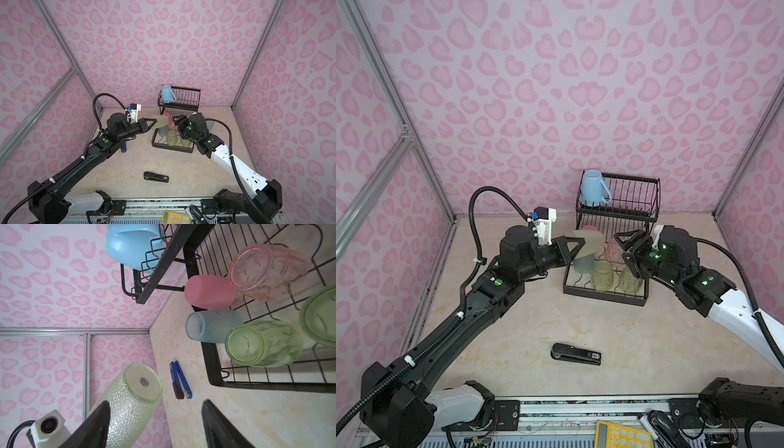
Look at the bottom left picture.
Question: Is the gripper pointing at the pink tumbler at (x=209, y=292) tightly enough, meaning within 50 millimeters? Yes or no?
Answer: No

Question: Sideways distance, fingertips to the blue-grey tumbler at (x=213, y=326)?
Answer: 122 millimeters to the right

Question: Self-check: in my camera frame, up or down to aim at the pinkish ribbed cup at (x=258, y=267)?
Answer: Up

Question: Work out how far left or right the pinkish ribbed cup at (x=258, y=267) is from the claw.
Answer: 155 millimeters to the right

